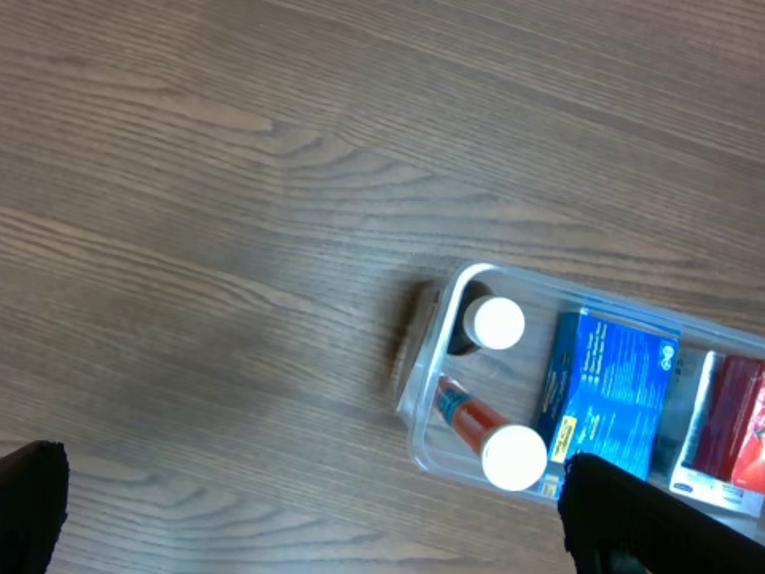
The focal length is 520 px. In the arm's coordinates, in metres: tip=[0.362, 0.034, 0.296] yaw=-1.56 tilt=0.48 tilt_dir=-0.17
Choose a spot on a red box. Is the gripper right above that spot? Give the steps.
Red box: pixel (762, 437)
Going straight down, the gripper lands at: (273, 336)
Offset right in the picture ≈ 0.324 m
Offset up in the picture ≈ -0.060 m
Picture right, in the arm's axes = (cos(yaw), sin(yaw)) = (cos(-1.56), sin(-1.56)) = (0.011, -1.000)
Picture up, in the arm's axes = (-sin(yaw), cos(yaw)) = (1.000, 0.011)
Move = offset right × picture right + offset up × picture up = 0.324 × (0.011, -1.000) + (-0.060) × (1.000, 0.011) = (-0.056, -0.325) m
New position = tip + move = (0.362, 0.034) + (-0.056, -0.325) = (0.306, -0.291) m
Distance to move = √((-0.056)² + (-0.325)²) = 0.330 m
Lined up (within 0.02 m)? 0.330 ≥ 0.02, so no
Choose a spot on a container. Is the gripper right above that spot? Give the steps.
Container: pixel (499, 375)
Going straight down, the gripper lands at: (273, 336)
Offset right in the picture ≈ 0.179 m
Offset up in the picture ≈ -0.030 m
Picture right, in the arm's axes = (cos(yaw), sin(yaw)) = (cos(-1.56), sin(-1.56)) = (0.011, -1.000)
Picture up, in the arm's axes = (-sin(yaw), cos(yaw)) = (1.000, 0.011)
Move = offset right × picture right + offset up × picture up = 0.179 × (0.011, -1.000) + (-0.030) × (1.000, 0.011) = (-0.028, -0.179) m
New position = tip + move = (0.362, 0.034) + (-0.028, -0.179) = (0.334, -0.145) m
Distance to move = √((-0.028)² + (-0.179)²) = 0.181 m
Lined up (within 0.02 m)? 0.181 ≥ 0.02, so no
